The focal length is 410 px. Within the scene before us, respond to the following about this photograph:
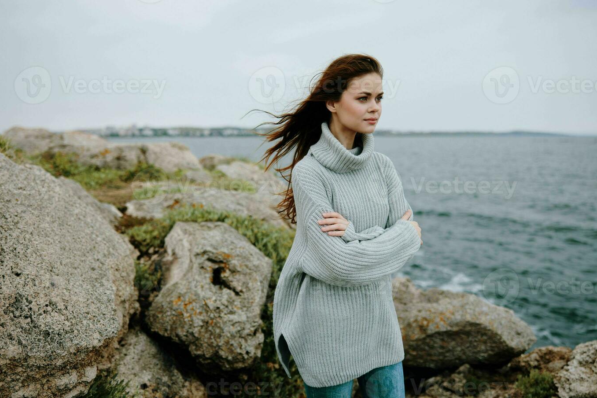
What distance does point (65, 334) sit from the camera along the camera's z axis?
119 inches

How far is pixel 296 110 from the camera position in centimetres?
365

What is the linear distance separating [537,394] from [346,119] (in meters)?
4.02

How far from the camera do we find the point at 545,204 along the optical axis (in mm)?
30417

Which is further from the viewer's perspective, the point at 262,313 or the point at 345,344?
the point at 262,313

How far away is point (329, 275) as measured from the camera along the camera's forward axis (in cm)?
286

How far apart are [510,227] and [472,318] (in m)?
19.7

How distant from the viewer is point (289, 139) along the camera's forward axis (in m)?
3.83

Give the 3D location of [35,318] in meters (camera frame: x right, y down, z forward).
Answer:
(-1.89, 0.85, 2.93)

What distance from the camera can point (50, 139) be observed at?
13954 millimetres

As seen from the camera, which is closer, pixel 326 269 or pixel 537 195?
pixel 326 269

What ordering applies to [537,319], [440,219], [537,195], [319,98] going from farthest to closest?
[537,195], [440,219], [537,319], [319,98]

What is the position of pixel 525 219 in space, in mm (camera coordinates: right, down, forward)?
(13965, 1257, 25308)

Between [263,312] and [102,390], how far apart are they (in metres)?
2.03

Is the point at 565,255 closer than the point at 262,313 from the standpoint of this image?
No

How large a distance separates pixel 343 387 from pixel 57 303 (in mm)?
2275

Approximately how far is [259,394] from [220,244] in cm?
181

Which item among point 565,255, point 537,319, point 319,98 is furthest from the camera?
point 565,255

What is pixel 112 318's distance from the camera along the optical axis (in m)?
3.46

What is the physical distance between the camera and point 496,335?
5990mm

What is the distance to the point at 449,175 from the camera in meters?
51.7

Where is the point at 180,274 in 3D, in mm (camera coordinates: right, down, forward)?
(-1391, 883, 4818)

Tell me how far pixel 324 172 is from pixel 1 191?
2.78 m
